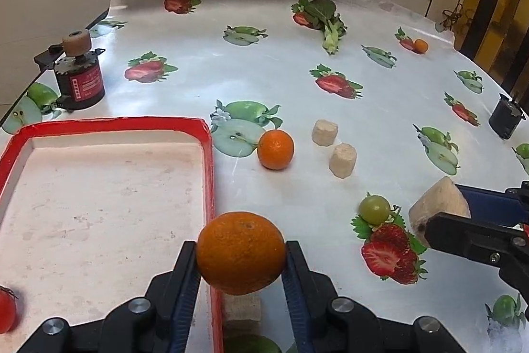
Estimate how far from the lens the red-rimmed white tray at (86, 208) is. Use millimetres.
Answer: Looks like 227 millimetres.
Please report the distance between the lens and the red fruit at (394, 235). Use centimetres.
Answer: Depth: 24.0 centimetres.
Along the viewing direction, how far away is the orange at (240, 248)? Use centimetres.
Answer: Roughly 10.5 centimetres.
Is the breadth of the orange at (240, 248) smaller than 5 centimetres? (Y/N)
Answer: Y.
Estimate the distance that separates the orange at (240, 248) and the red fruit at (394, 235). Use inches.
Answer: Close to 7.8 inches.
